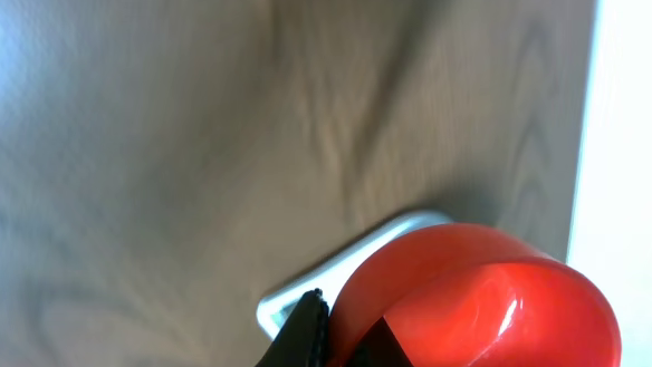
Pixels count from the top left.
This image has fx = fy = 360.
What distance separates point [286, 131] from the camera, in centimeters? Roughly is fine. Point [286, 131] sits about 28 centimeters away.
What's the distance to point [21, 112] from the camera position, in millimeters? It's roughly 205 millimeters from the lens.
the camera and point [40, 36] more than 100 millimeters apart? yes
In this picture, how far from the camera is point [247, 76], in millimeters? 249 millimeters or so.
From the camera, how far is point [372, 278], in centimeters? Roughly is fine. Somewhere near 8 centimeters.
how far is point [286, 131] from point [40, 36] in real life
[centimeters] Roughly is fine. I'd say 15 centimeters.
